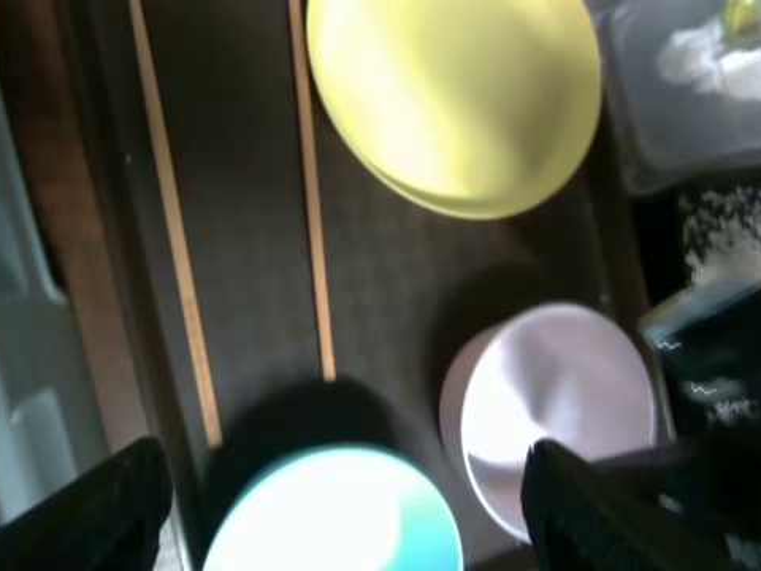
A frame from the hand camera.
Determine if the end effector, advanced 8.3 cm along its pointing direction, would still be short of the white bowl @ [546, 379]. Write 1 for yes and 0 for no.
1

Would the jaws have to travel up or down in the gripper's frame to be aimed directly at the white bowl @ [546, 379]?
down

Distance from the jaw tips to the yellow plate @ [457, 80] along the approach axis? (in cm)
25.2 cm

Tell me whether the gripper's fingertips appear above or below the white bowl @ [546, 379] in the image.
below

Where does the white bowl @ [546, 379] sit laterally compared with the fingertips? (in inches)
right by 4.9 in

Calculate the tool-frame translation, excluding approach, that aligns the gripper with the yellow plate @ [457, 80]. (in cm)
right by 6.9 cm and up by 4.8 cm

